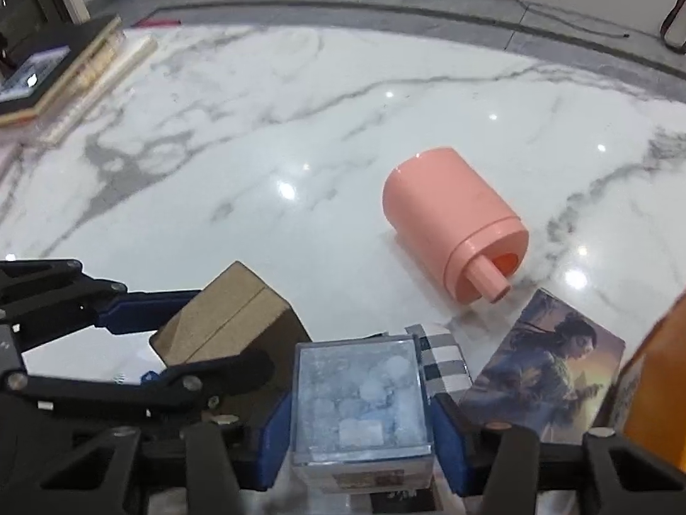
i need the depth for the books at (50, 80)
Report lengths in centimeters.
43.0

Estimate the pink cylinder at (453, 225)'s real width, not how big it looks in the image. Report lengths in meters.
0.060

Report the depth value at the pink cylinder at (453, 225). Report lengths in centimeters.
23.0

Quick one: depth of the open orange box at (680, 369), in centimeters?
12.6

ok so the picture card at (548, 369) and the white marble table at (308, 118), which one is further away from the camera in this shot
white marble table

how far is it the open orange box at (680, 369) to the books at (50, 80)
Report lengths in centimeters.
62.7

